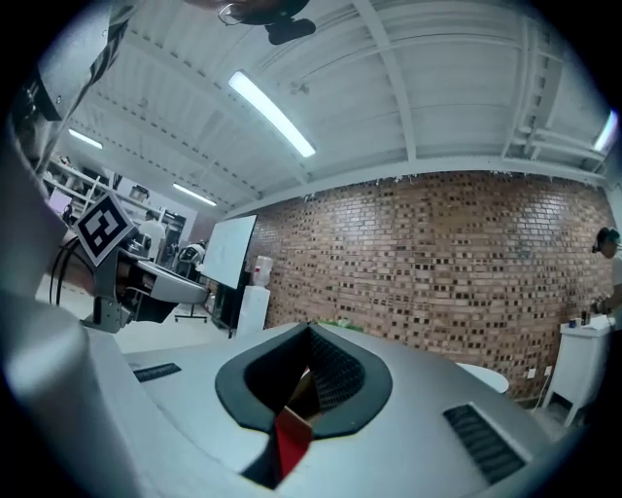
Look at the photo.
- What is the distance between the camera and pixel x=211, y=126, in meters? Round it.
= 1.80
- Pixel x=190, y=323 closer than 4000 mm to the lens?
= Yes
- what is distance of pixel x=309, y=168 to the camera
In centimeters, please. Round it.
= 262
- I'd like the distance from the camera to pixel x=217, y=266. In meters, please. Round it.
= 2.02
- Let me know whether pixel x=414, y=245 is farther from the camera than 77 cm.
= Yes
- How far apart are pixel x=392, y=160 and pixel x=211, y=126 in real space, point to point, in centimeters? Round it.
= 308
